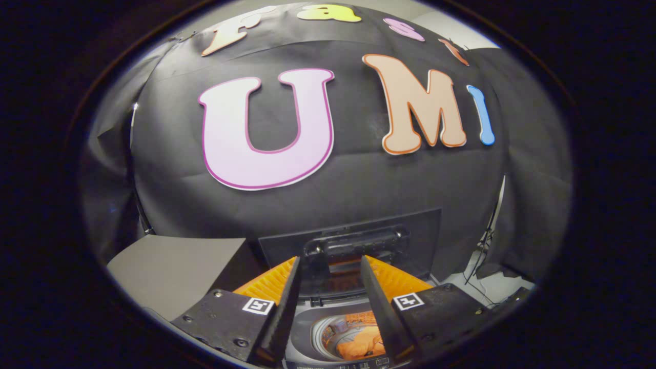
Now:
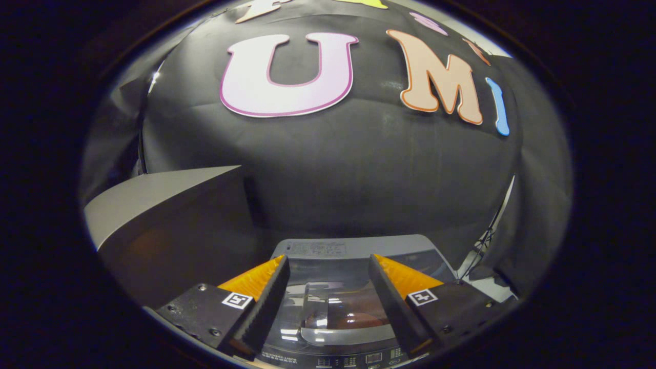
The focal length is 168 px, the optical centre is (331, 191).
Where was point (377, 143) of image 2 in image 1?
[365, 197]
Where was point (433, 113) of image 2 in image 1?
[416, 150]
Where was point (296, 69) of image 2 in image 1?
[275, 127]
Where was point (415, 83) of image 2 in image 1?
[396, 123]
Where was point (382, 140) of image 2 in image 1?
[369, 194]
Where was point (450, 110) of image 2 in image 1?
[433, 142]
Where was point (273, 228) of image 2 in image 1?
hidden
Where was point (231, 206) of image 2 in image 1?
[249, 276]
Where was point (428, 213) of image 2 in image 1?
[421, 243]
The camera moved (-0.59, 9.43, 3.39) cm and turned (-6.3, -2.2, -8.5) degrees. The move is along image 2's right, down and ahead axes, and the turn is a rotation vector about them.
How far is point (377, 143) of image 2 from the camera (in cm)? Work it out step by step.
Match in image 1: (365, 197)
Lens distortion: too large to triangulate
Estimated depth ≈ 29.9 cm
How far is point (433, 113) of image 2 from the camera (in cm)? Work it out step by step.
Match in image 1: (416, 150)
Lens distortion: too large to triangulate
Estimated depth ≈ 29.2 cm
